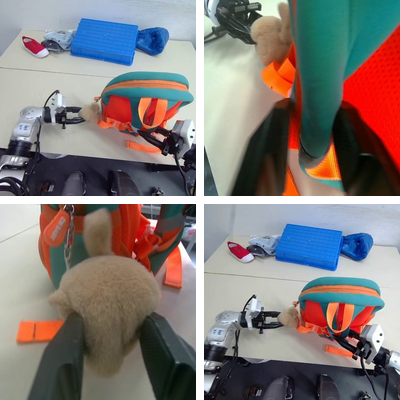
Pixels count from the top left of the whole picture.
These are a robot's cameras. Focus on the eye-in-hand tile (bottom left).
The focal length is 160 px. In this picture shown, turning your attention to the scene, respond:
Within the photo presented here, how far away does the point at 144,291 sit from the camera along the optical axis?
83mm

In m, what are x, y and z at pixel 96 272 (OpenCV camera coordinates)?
(-0.001, -0.016, 0.086)

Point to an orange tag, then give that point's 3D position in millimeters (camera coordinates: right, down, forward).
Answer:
(56, 228), at (-30, -54, 116)

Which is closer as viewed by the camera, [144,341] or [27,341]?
[144,341]

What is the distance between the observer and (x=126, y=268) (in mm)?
86

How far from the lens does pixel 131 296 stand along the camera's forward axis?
0.081 metres

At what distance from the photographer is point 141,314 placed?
8.1 centimetres

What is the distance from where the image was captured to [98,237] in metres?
0.093

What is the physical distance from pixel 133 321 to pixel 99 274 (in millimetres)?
30

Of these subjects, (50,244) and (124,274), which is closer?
(124,274)

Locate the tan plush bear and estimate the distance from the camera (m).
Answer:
(106, 302), 0.080 m

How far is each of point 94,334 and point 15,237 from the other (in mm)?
334

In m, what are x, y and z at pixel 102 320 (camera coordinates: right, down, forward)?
(0.002, 0.009, 0.078)

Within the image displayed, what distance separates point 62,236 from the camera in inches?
4.66

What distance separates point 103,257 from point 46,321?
100 mm

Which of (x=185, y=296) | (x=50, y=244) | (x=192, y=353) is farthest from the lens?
(x=185, y=296)

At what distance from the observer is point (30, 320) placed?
0.163m

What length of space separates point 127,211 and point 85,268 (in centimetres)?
6.1

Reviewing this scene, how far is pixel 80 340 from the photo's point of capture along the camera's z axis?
2.61 inches
